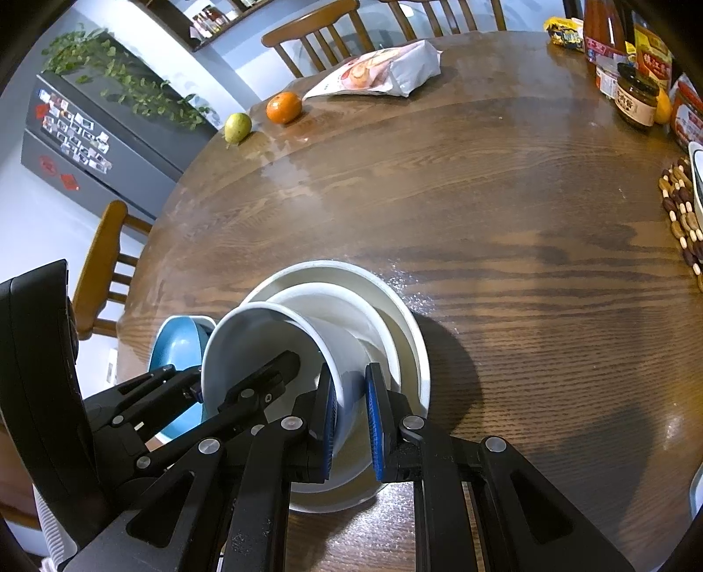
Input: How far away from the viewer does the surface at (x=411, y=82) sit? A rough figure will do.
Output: 25 cm.
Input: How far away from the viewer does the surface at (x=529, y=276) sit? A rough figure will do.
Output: 15 cm.
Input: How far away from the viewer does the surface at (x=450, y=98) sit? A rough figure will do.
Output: 24 cm.
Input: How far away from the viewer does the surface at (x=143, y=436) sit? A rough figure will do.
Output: 10 cm.
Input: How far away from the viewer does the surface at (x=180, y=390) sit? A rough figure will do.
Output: 12 cm.
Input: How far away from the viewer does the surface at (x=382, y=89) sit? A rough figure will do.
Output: 26 cm.
